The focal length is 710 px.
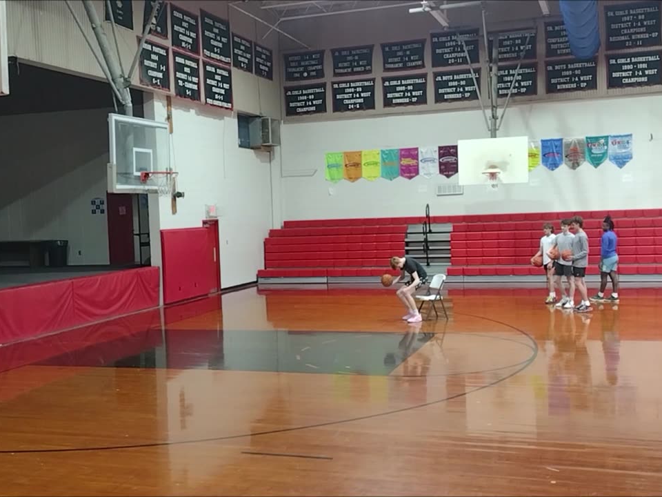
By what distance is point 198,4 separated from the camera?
681 inches

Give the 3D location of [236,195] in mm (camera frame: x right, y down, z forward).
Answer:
(-2600, -1464, 19545)

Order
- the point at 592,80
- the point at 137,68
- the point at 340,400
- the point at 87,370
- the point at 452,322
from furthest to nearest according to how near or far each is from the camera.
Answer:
the point at 592,80
the point at 137,68
the point at 452,322
the point at 87,370
the point at 340,400

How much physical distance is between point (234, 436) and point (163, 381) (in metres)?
2.56

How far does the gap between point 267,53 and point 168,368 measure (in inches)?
548

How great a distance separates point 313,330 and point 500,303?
4519 millimetres

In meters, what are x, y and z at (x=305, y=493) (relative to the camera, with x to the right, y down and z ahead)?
(-0.17, 1.64, 4.78)

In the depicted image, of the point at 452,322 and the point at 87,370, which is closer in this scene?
the point at 87,370

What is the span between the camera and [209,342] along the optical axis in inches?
430

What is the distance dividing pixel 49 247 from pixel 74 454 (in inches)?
631

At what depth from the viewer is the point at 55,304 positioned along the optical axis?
12.4 metres

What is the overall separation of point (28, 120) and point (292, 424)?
17.4 m

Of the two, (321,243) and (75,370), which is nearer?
(75,370)

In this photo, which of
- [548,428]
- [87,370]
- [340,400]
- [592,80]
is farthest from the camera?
[592,80]

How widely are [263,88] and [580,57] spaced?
8834mm

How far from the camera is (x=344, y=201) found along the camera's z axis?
2193 centimetres

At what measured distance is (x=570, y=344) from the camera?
969 centimetres

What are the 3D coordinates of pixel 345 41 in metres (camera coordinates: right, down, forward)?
(0.44, -6.18, 21.42)

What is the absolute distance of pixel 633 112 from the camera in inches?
769

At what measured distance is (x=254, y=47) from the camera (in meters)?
20.1

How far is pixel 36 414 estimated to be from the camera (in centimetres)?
702

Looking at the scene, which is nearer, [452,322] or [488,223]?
[452,322]

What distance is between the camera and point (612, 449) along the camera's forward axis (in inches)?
211
